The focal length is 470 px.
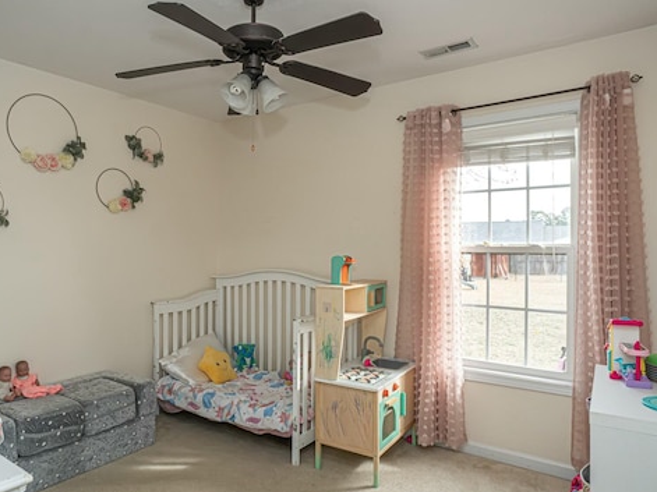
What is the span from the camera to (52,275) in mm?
2910

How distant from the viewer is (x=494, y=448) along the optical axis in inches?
117

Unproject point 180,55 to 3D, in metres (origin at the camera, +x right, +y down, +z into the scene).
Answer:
(-0.87, -1.12, 2.69)

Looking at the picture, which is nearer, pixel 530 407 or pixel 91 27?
pixel 91 27

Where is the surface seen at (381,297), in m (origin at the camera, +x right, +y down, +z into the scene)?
(0.36, 0.36, 3.29)

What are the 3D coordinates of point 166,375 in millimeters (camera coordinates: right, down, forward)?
(-1238, 991, 3456)

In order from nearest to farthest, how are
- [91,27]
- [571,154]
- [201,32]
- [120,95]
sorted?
[201,32], [91,27], [571,154], [120,95]

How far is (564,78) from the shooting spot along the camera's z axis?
9.20ft

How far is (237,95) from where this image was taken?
6.39 ft

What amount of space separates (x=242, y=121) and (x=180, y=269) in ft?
4.61

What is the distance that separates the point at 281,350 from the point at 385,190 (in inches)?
59.9

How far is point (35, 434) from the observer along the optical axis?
2.31m

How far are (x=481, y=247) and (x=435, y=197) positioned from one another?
46cm

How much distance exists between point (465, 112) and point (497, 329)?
1.39 meters

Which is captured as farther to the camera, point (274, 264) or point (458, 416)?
point (274, 264)

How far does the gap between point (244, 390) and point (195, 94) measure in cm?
220

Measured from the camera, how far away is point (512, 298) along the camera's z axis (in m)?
3.05

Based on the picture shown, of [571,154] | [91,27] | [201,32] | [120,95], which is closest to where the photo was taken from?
[201,32]

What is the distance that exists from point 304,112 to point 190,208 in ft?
4.14

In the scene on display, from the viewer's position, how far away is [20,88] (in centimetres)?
274

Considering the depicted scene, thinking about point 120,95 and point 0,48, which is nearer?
point 0,48

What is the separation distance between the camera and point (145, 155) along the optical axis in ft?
11.5

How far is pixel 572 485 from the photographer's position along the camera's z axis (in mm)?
2458
